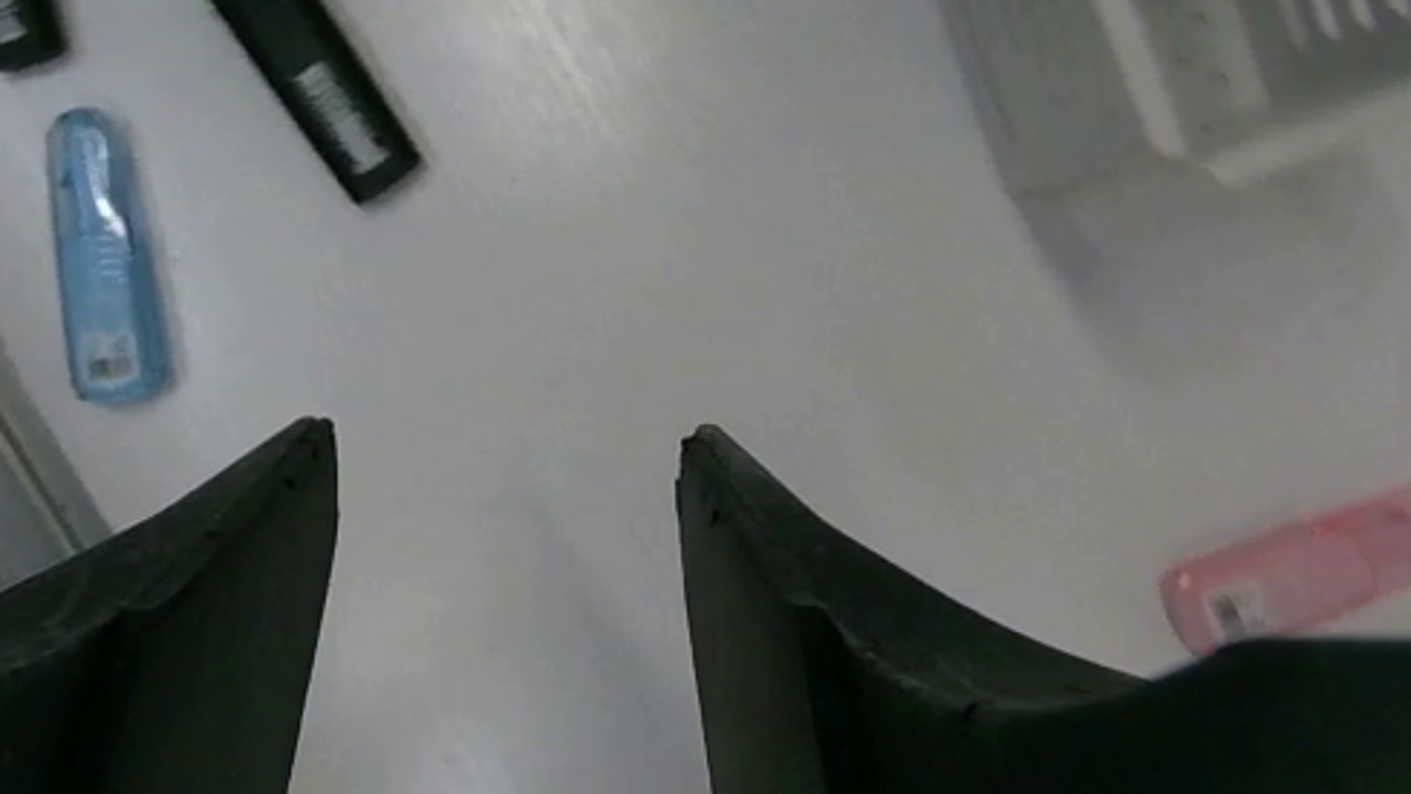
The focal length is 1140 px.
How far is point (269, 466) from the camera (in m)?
0.124
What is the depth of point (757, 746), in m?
0.093
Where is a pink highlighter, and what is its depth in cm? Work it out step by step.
Location: (1294, 576)
Endpoints: (1297, 523), (1329, 619)
Apparent size = sqrt((1329 - 1297)^2 + (619 - 523)^2) = 101 px
Physical size ≈ 2.6 cm
Depth = focal length * physical size / apparent size = 1140 * 2.6 / 101 = 29.3 cm
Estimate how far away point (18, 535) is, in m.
0.344
